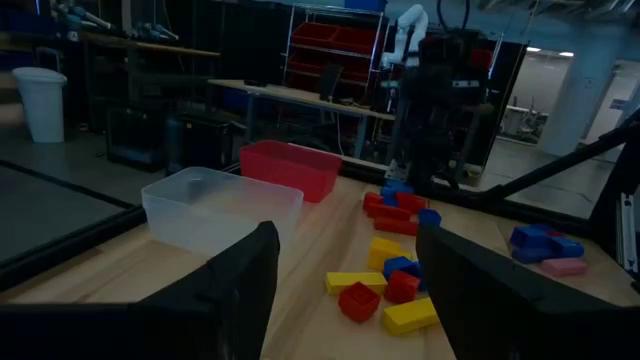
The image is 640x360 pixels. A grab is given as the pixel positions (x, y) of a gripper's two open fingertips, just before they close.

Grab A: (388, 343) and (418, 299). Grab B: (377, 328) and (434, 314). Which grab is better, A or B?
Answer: B

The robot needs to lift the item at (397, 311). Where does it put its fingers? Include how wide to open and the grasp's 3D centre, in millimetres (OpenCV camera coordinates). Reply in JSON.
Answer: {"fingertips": [[376, 334], [431, 306]], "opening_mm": 89, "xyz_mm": [90, 148, 348]}

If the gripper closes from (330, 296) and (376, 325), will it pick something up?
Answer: Yes

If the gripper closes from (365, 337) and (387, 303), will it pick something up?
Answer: No

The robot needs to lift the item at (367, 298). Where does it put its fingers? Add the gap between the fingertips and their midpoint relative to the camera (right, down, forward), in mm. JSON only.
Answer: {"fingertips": [[329, 287], [389, 328]], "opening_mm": 79, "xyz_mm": [38, 135, 351]}

